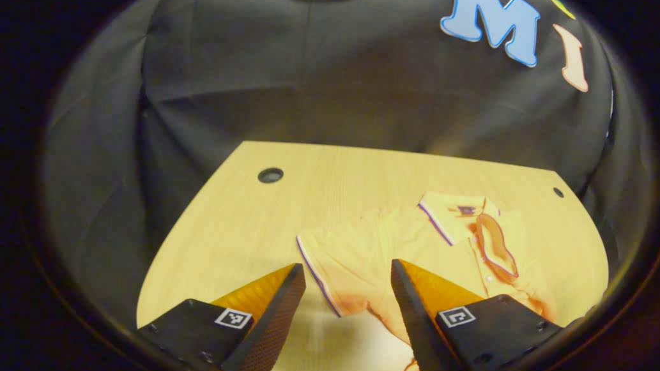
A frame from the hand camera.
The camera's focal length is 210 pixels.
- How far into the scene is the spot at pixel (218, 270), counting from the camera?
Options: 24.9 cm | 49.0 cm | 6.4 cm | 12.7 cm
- 24.9 cm
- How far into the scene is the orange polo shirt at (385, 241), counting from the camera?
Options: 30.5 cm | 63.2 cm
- 30.5 cm
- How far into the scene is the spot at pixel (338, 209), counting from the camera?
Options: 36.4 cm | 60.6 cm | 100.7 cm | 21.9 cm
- 36.4 cm
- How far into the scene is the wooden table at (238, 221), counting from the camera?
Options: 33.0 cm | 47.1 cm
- 33.0 cm
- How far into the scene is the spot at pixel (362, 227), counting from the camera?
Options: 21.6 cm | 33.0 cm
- 33.0 cm
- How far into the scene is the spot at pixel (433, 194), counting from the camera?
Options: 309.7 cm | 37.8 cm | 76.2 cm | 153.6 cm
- 37.8 cm
